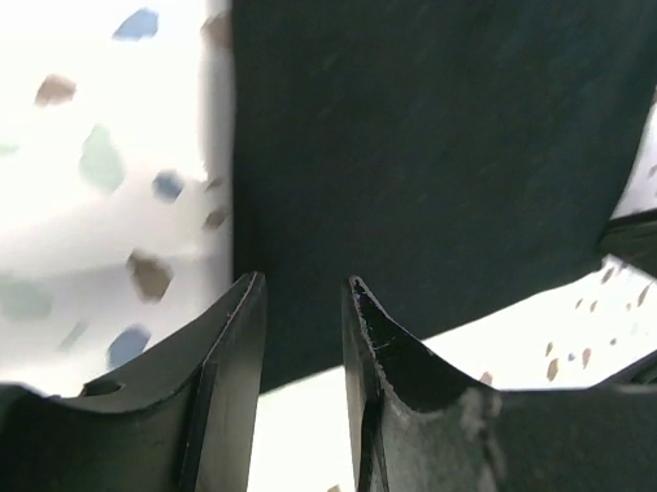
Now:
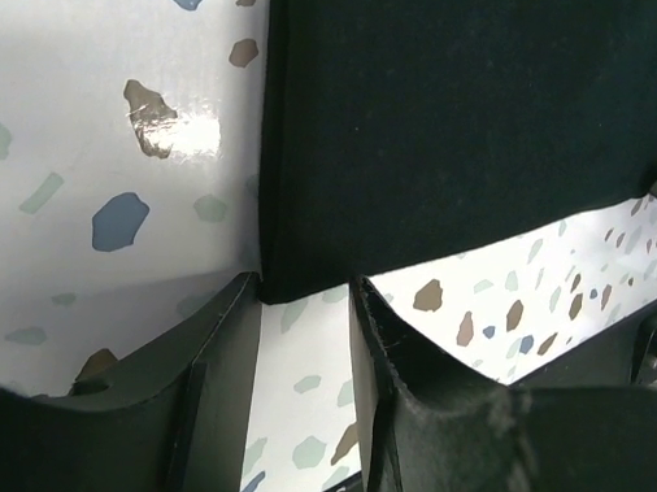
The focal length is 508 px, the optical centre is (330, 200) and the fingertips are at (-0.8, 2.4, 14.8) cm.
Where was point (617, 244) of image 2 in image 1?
[590, 311]
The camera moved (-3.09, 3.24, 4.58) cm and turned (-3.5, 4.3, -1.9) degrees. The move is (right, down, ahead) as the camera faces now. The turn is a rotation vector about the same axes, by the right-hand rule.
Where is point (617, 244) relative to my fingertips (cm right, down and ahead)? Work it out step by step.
In image 1: (590, 311)
Lens distortion: small
Without the rotation = (590, 311) rotated by (3.5, -4.3, 1.9) degrees = (538, 283)
Disparity in x = 538 - 617 = -79 px
Pixels from centre = 538 - 330 = 208 px
Depth = (focal length * move right - pixels from centre * move ahead) / disparity = (508 * (-3.09) - 208 * 4.58) / (-79) = (-1569.72 - 952.64) / (-79) = -2522.36 / (-79) = 31.9 cm
Right of the camera ~ 18.2 cm
Down from the camera ~ 2.8 cm
From the fingertips = (right, down, depth) - fingertips = (18.2, 2.8, 31.9) - (-0.8, 2.4, 14.8) = (19.0, 0.4, 17.1) cm
Would the fingertips close on that exact spot? no
